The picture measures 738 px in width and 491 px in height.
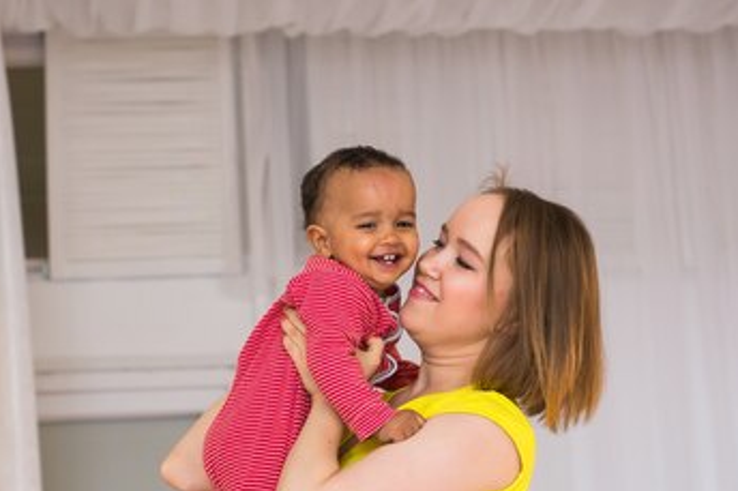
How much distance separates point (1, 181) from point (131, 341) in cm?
62

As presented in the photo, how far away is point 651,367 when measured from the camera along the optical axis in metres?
4.38

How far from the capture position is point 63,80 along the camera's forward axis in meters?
4.41

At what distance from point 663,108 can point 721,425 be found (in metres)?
0.83

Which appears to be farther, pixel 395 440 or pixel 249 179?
pixel 249 179

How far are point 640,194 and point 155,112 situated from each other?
1224mm

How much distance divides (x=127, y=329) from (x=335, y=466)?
277 centimetres

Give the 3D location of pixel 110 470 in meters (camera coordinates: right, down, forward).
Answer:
(-0.62, 0.54, 4.32)

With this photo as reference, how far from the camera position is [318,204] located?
2.11 metres

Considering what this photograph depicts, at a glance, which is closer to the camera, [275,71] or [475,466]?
[475,466]

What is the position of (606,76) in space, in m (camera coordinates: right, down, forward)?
(0.61, -0.43, 4.57)

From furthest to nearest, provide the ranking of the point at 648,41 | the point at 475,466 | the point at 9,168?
the point at 648,41, the point at 9,168, the point at 475,466

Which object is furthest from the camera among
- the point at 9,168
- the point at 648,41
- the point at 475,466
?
the point at 648,41

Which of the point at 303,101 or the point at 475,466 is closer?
the point at 475,466

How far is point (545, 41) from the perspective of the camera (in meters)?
4.58

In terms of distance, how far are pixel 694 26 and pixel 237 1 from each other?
3.67ft

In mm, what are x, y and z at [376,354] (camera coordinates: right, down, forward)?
(8, 110, 1792)

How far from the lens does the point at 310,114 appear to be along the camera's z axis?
443 centimetres

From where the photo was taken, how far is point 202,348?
430 cm

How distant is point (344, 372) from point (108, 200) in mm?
2765

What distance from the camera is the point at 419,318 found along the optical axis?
173 cm

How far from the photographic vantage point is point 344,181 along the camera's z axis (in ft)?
6.84

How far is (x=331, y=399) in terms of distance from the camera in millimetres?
1659
